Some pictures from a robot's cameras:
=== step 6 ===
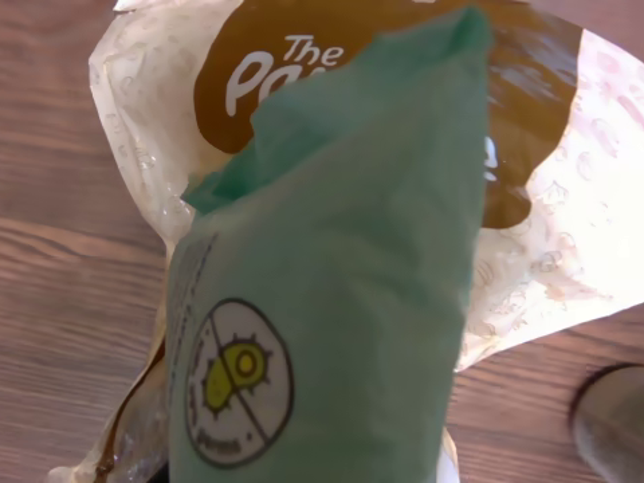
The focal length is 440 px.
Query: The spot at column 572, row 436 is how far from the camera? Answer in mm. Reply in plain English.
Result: It's 263 mm away.
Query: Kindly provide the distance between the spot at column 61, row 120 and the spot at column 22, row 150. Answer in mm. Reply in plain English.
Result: Estimated: 26 mm.
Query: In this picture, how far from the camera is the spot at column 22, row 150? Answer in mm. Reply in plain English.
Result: About 210 mm from the camera.
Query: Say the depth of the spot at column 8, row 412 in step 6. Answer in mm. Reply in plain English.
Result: 233 mm from the camera.
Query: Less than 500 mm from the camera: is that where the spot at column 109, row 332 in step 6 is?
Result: Yes
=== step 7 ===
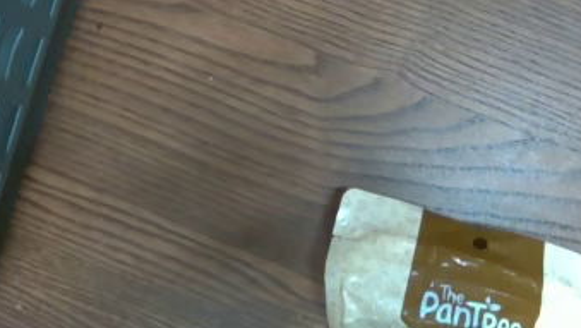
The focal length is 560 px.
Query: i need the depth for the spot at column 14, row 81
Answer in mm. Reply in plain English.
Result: Roughly 272 mm.
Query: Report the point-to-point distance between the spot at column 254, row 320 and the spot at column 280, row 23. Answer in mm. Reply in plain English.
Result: I'd say 172 mm.
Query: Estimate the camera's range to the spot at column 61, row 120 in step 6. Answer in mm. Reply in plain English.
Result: The depth is 209 mm.
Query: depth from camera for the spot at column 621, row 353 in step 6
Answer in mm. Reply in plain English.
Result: 256 mm.
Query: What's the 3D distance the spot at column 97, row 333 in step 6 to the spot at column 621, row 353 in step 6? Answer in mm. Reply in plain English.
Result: Around 292 mm, point to point.
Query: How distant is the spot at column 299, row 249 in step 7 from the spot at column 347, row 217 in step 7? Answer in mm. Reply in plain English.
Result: Roughly 42 mm in a straight line.
